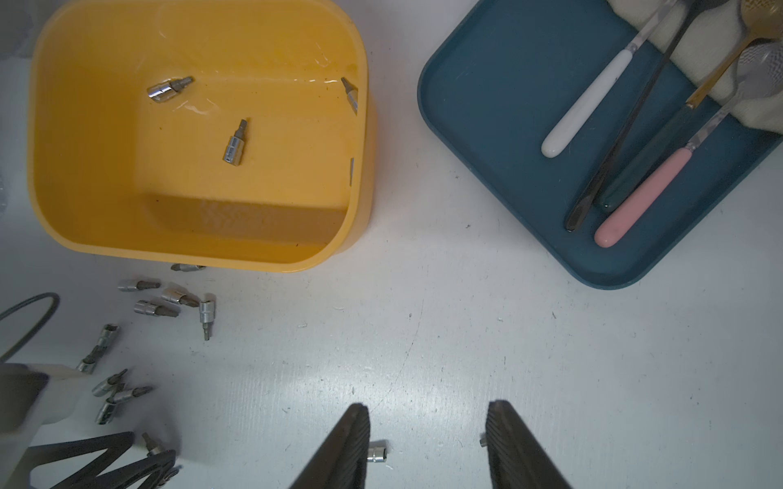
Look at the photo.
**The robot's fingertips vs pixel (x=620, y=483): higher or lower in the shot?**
Higher.

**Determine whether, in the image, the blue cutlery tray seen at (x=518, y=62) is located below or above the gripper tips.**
Above.

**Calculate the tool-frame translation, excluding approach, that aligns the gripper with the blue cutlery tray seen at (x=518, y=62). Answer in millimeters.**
88 mm right, then 118 mm up.

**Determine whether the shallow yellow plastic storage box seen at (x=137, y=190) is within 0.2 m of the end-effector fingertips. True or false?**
False.

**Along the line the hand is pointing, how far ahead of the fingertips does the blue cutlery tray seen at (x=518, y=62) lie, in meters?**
0.202 m.

